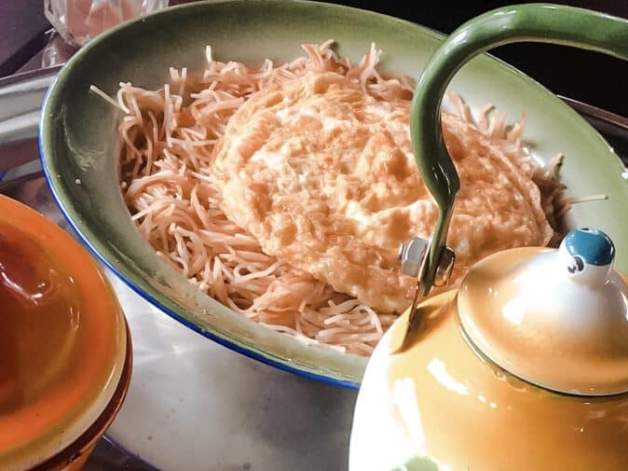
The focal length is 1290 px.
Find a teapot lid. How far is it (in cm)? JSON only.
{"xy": [566, 318], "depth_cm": 34.4}
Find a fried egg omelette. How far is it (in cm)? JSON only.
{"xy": [362, 187], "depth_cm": 53.1}
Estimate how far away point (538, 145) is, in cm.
58.3
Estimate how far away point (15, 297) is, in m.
0.360
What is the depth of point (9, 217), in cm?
38.2
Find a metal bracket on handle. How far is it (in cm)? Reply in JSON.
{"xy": [418, 266], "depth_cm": 36.7}
